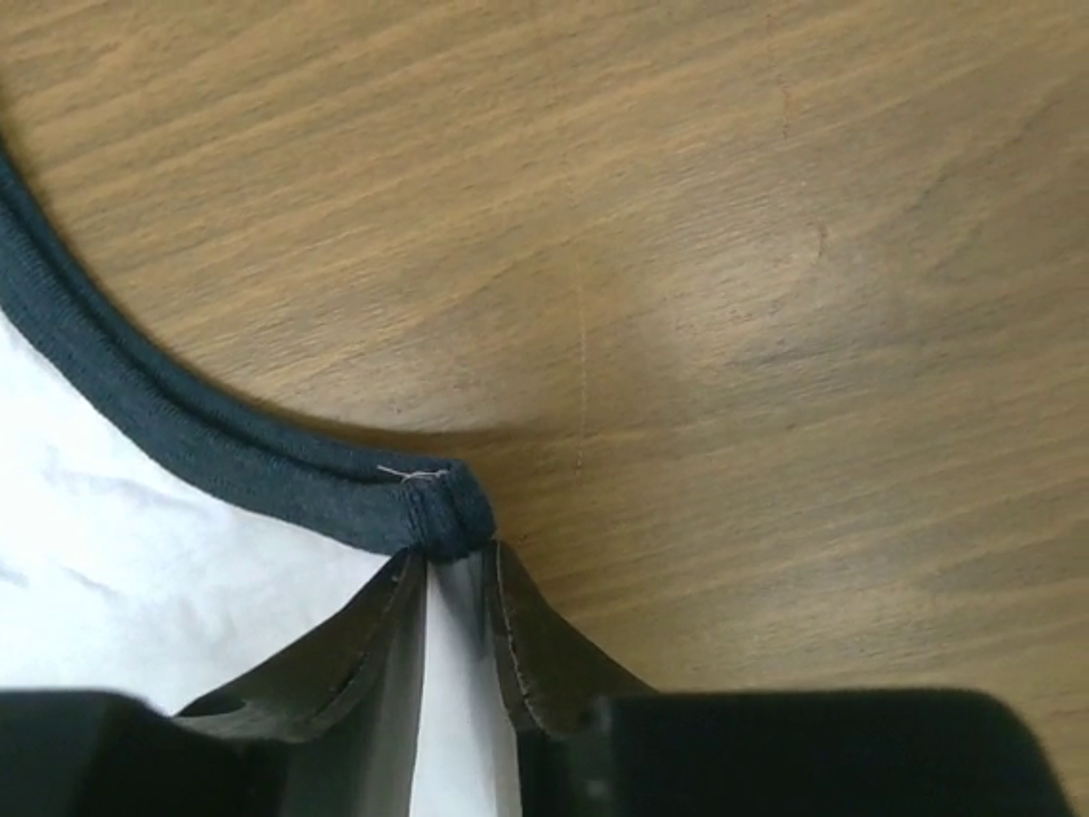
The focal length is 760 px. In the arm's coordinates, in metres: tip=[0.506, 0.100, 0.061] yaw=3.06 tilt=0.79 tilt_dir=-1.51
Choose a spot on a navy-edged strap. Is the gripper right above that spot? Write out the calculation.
Navy-edged strap: at (385, 502)
Going straight down, the gripper lands at: (471, 541)
Gap right in the picture: about -0.019 m
Gap up in the picture: about 0.009 m
Picture right, in the arm's axes = (cos(yaw), sin(yaw)) = (cos(3.06), sin(3.06)) = (-0.997, 0.082)
Picture up, in the arm's axes = (-sin(yaw), cos(yaw)) = (-0.082, -0.997)
Move = gap right * picture right + gap up * picture up = -0.019 * (-0.997, 0.082) + 0.009 * (-0.082, -0.997) = (0.018, -0.011) m
New position = tip + move = (0.506, 0.100) + (0.018, -0.011) = (0.524, 0.089) m
Length of the move = sqrt(0.018^2 + (-0.011)^2) = 0.021 m
Lined up (within 0.02 m)? 0.021 >= 0.02, so no
